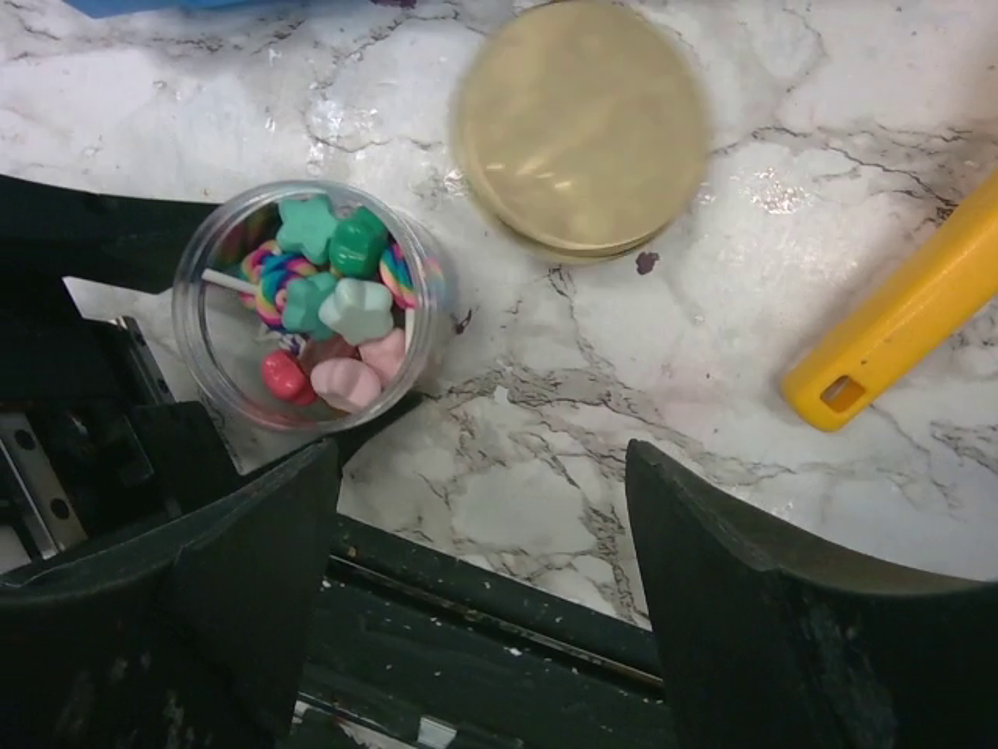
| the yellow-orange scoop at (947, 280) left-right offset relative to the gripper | 14.3 cm right |
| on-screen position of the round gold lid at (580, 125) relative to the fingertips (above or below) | above |
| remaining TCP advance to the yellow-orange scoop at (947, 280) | 6.1 cm |
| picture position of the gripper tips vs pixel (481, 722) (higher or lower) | higher |
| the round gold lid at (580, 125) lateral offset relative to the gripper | 3.1 cm right |
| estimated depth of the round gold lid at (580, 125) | 19.4 cm |
